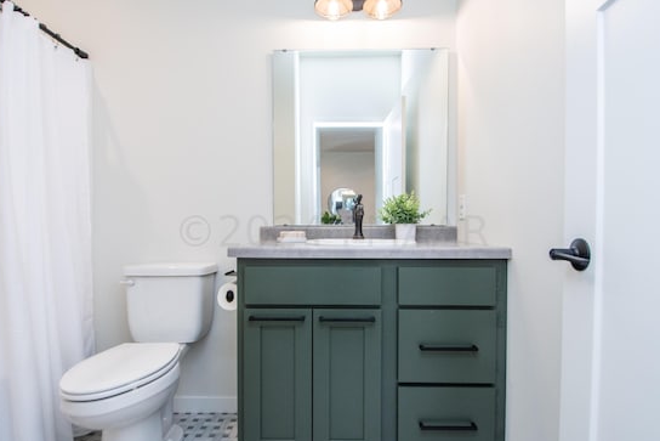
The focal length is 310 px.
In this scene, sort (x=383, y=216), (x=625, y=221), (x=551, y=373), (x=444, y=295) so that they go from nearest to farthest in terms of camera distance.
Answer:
1. (x=625, y=221)
2. (x=551, y=373)
3. (x=444, y=295)
4. (x=383, y=216)

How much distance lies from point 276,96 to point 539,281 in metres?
1.50

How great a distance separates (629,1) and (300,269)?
106 centimetres

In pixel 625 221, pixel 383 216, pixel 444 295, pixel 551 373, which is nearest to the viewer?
pixel 625 221

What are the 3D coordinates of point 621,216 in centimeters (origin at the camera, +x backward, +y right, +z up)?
(-55, 52, 1)

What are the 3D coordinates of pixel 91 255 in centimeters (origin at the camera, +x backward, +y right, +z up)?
(-170, -129, -19)

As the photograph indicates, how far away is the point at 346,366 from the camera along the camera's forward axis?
117cm

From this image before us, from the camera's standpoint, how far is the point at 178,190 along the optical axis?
174 centimetres

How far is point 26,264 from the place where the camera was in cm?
127

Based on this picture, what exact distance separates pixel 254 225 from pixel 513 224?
1247mm

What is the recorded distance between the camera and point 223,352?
5.63ft

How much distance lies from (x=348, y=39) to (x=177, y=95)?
0.99 m

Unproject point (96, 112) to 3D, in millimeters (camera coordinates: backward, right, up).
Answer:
(-1739, -1276, 586)

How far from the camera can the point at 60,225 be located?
56.8 inches

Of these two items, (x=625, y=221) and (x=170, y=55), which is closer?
(x=625, y=221)

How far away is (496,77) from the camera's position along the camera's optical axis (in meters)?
1.27

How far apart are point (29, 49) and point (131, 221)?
84 cm

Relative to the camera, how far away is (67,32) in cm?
175

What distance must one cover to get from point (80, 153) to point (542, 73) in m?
2.05

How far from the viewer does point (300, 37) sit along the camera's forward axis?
68.7 inches

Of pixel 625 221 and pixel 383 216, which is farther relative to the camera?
pixel 383 216

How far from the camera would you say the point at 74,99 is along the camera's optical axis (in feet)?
5.33

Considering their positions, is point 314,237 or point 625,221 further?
point 314,237
